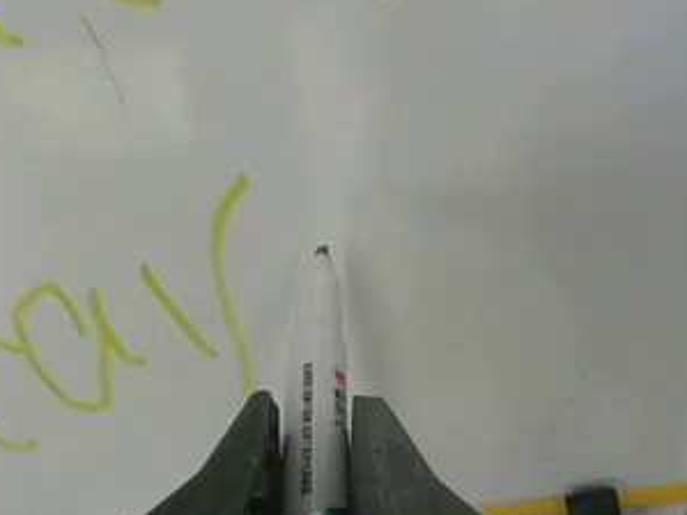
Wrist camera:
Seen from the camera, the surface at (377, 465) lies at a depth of 4.4 in.
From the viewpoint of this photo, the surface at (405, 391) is 9.7 in away.
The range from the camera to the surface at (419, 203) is 8.9 in.
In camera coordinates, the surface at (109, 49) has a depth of 8.4 in.
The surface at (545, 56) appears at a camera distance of 8.2 in.
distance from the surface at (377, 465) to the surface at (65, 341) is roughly 6.1 in
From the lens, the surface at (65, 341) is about 9.8 in away.
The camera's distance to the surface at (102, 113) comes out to 8.7 in.
